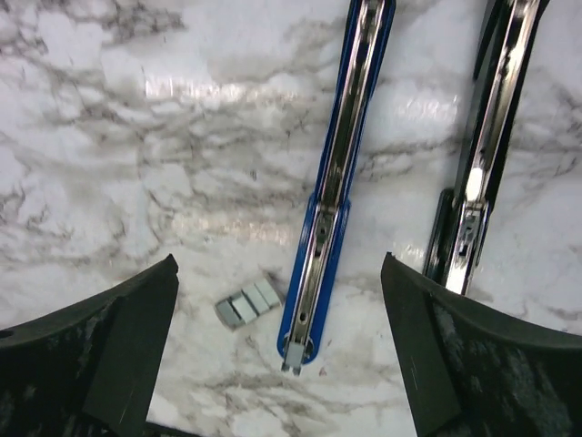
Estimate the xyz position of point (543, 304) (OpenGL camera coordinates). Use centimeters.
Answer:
(18.9, -6.4, -26.7)

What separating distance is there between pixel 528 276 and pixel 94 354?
286mm

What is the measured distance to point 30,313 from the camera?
0.361 metres

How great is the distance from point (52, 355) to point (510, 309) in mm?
298

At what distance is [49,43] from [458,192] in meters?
0.332

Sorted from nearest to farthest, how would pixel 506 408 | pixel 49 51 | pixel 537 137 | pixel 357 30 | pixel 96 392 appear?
pixel 506 408 < pixel 96 392 < pixel 357 30 < pixel 537 137 < pixel 49 51

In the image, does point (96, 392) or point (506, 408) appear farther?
point (96, 392)

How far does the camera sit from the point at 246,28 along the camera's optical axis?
253 millimetres

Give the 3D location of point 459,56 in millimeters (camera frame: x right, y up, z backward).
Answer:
(110, 108, -234)

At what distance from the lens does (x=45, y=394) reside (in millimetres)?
70

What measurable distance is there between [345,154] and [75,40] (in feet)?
0.758

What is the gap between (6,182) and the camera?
324 millimetres

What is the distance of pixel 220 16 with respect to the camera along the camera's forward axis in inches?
10.01

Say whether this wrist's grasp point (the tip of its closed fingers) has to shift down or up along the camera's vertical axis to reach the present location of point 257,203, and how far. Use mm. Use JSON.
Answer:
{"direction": "up", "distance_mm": 33}

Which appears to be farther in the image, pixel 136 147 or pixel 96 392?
pixel 136 147

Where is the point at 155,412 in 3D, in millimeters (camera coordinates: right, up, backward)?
(-144, -200, -367)

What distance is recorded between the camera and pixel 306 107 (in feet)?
0.855

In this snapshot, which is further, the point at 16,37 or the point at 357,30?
the point at 16,37

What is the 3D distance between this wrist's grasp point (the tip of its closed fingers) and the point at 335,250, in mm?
121

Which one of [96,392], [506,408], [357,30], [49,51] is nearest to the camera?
[506,408]

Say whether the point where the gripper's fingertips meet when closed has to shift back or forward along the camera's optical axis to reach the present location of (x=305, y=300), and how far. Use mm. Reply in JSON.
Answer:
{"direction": "forward", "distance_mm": 120}

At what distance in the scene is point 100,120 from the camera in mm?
292

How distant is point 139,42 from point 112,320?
0.813ft

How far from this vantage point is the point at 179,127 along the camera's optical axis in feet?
0.923

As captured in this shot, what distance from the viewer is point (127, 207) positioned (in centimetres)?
30.9

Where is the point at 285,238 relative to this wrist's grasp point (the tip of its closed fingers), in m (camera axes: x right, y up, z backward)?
(0.000, 0.005, -0.141)

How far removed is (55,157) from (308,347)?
10.70 inches
